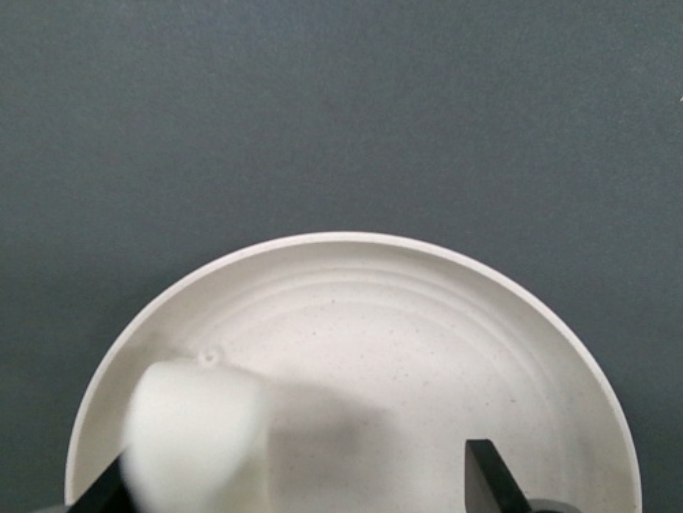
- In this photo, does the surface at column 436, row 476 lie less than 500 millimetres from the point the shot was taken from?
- Yes
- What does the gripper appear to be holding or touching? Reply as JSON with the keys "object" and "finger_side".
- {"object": "blurry white rounded object", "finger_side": "left"}
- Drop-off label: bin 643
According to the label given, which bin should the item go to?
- Bin 643
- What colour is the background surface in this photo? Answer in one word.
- Grey
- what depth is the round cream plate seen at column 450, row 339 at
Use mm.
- 197 millimetres
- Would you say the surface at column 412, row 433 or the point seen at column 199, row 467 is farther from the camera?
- The surface at column 412, row 433
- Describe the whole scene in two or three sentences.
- A round, cream-coloured plate with a raised rim lies on a plain dark grey surface. A blurry white object with a rounded shape is at the lower left, over the plate and casting a shadow on it. Black gripper fingers poke in at the bottom of the view.
